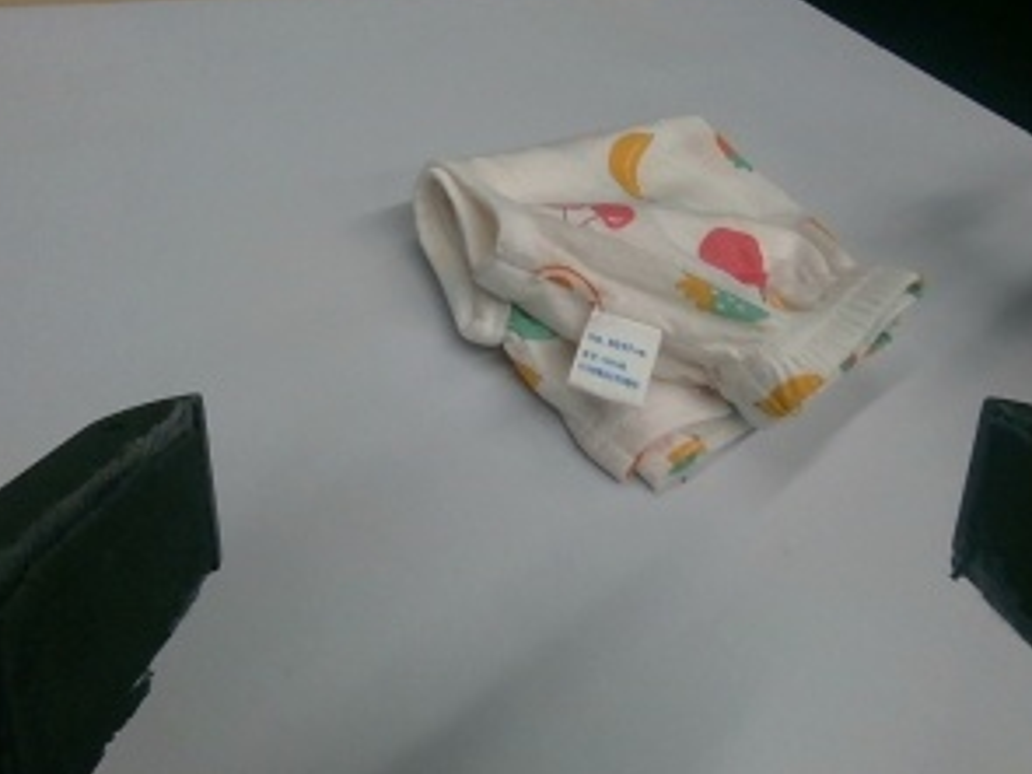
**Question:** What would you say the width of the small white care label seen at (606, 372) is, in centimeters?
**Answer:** 2.0 cm

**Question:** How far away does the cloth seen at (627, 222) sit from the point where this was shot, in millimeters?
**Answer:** 253 mm

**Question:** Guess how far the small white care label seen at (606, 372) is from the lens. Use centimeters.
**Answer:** 20.1 cm

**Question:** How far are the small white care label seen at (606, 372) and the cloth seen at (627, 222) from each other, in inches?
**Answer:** 2.9 in

